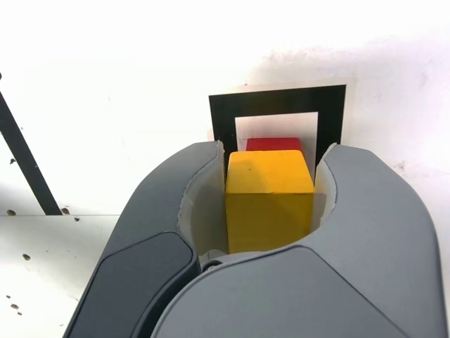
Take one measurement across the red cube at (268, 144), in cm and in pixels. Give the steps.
True span: about 4.0 cm
Edges: (247, 144), (301, 144)
Apparent span = 301 - 247 = 54 px
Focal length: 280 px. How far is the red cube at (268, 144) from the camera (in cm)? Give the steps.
Distance = focal length * true span / apparent span = 280 * 4.0 / 54 = 20.7 cm
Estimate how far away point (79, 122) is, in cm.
22.7
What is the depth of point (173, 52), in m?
0.192
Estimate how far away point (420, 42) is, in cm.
17.1
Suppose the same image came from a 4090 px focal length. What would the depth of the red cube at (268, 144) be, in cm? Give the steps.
Distance = focal length * true span / apparent span = 4090 * 4.0 / 54 = 303.0 cm
